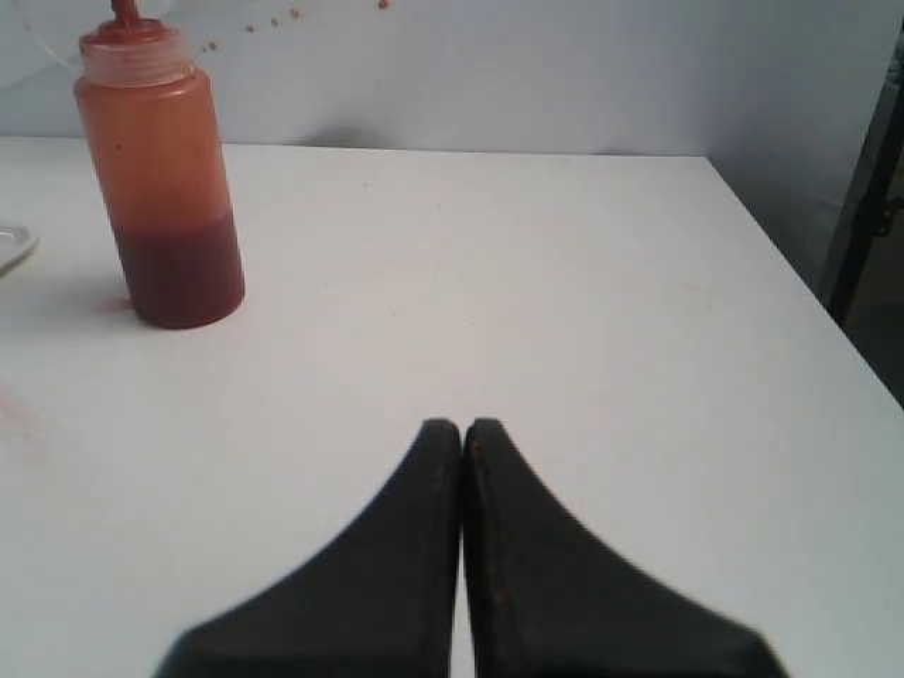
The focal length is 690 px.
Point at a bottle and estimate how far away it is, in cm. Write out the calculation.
Position in the image: (160, 185)
Edge pixels: (98, 179), (220, 146)
Apparent size = √((220 - 98)² + (179 - 146)²) = 126 px
Real size ≈ 6.8 cm
Depth = focal length × real size / apparent size = 690 × 6.8 / 126 = 37.2 cm
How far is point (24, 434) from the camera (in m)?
0.362
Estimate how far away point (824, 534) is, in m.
0.325
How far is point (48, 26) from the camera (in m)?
0.641
